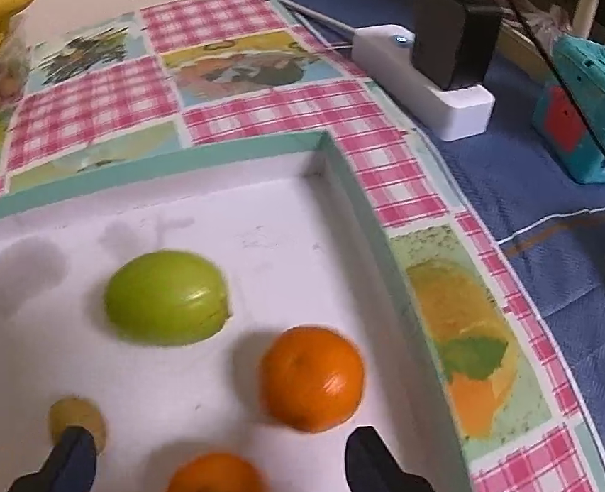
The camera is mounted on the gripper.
How far from the camera would you say the green apple seen at (167, 298) is?
(A) 7.3 cm
(B) 15.2 cm
B
How far into the scene is the white tray seen at (291, 231), counting from the camera?
(A) 21.6 cm
(B) 7.5 cm
(C) 12.7 cm
A
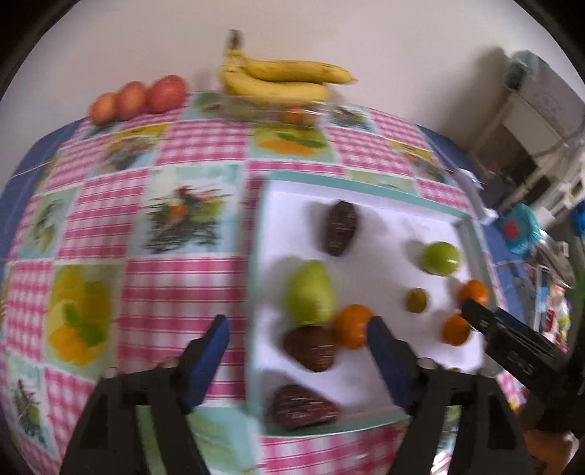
How far from the camera would you say the surface at (117, 170) is?
(A) 49.3 cm
(B) 32.3 cm
(C) 21.2 cm
C
How far into the scene is the green pear seen at (311, 292), counting from the camera?
(A) 15.5 cm
(B) 41.2 cm
(C) 25.2 cm
A
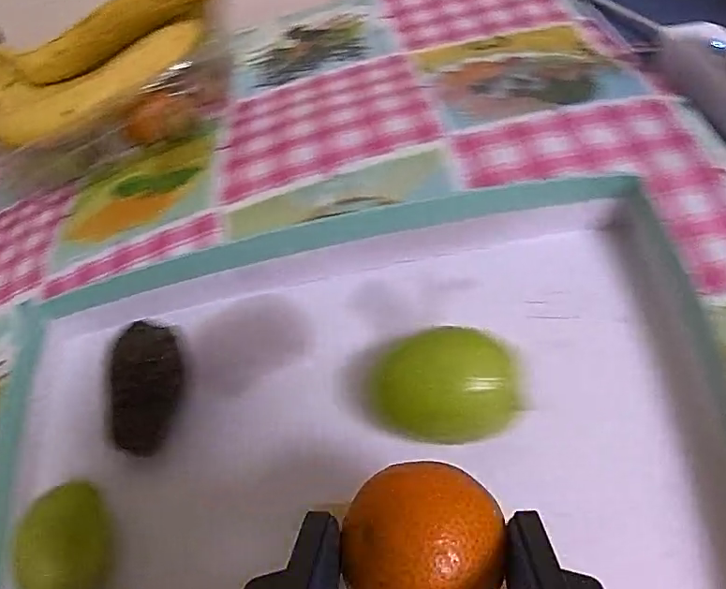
How far from the camera would you say the surface at (652, 499) is?
(A) 41.5 cm
(B) 26.0 cm
(C) 16.3 cm
C
How far into the scene is the green apple seen at (448, 384), counting from the camera?
(A) 17.1 cm
(B) 11.1 cm
(C) 7.2 cm
(D) 26.4 cm
A
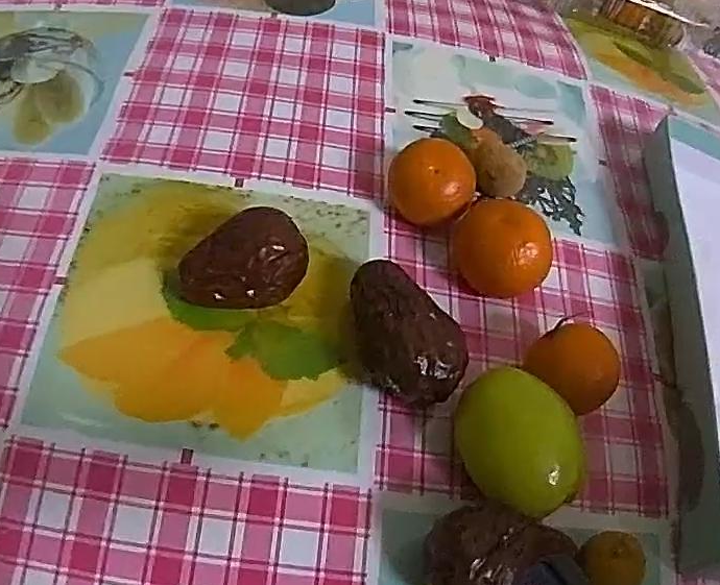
How far from the camera would you say the dark avocado seen at (478, 561) is?
(A) 7.5 cm
(B) 16.6 cm
B
How far into the scene is the small brownish-yellow fruit seen at (614, 563), counting from the camera?
(A) 18.4 cm
(B) 51.5 cm
(C) 30.7 cm
A
